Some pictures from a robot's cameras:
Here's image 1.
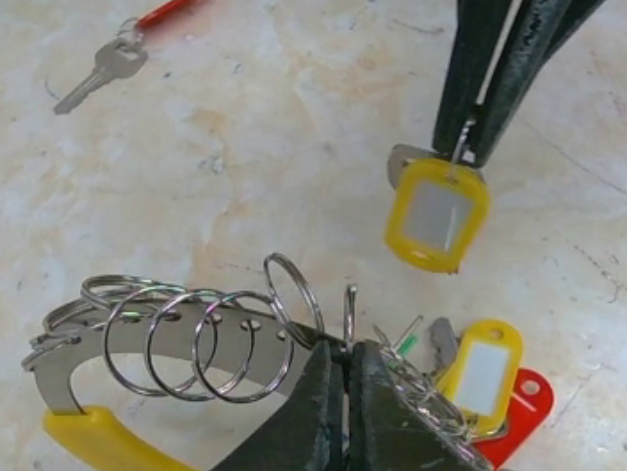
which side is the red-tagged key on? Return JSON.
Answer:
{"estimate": "right"}
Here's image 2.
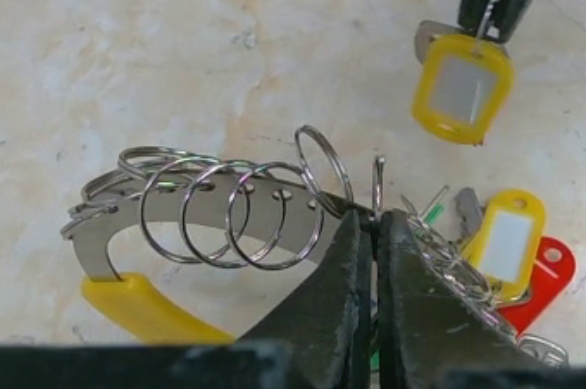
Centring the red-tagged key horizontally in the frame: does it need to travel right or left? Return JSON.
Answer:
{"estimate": "left"}
